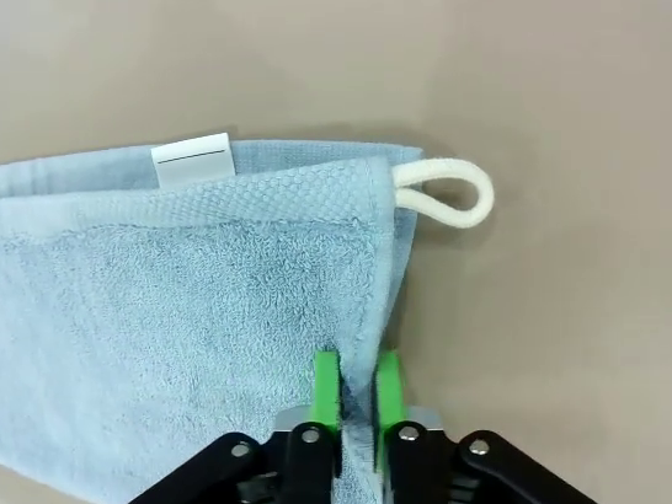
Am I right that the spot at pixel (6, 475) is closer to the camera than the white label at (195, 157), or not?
nope
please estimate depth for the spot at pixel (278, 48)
13.6 cm
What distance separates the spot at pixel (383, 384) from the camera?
12.3 cm
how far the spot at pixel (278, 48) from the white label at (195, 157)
4.7 cm
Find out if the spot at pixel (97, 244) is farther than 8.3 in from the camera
nope
